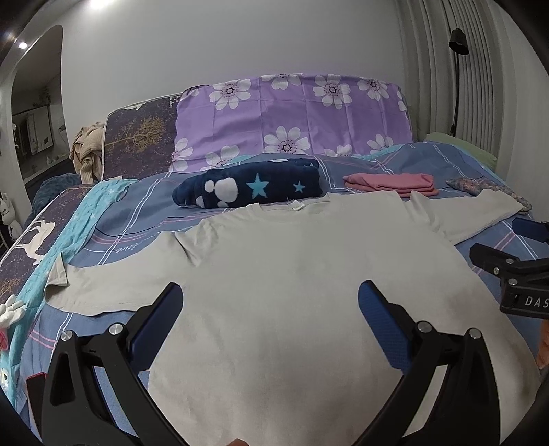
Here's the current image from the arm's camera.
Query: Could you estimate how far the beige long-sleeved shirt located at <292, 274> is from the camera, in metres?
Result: I'd say 0.266 metres.
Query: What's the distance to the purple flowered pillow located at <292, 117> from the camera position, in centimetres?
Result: Roughly 101.7 centimetres.
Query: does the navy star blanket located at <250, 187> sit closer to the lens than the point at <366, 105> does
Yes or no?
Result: yes
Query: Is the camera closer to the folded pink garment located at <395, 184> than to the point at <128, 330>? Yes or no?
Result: no
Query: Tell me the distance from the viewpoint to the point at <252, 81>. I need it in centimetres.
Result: It's about 98.9 centimetres away.
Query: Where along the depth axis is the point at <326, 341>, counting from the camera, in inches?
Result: It's roughly 7.3 inches from the lens.
